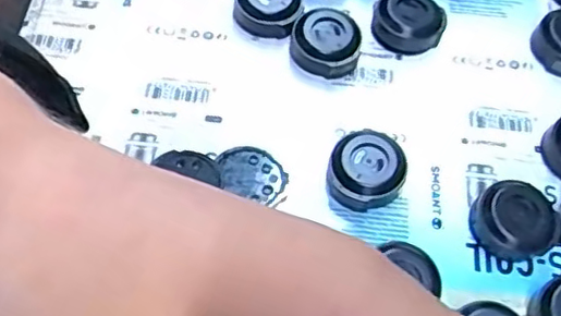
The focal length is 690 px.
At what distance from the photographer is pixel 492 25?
321 millimetres

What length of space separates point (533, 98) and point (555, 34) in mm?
34

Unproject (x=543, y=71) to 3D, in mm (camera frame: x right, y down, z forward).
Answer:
(116, -38, 307)

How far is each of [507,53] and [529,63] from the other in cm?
1.1

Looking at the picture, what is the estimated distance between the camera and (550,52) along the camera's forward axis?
308 millimetres

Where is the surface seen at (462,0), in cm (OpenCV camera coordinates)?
(8.6, -7.4, 32.6)

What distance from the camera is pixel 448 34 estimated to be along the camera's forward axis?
0.31m

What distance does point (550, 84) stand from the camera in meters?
0.30

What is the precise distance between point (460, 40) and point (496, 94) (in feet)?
0.10

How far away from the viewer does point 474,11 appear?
1.073 feet

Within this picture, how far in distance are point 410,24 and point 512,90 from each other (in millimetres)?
54

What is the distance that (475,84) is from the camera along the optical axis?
1.005ft

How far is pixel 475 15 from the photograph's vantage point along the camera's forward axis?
325 mm

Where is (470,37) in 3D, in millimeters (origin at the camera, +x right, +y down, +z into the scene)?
(86, -55, 315)

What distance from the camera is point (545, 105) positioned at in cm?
29.7

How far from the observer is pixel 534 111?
29.6 centimetres
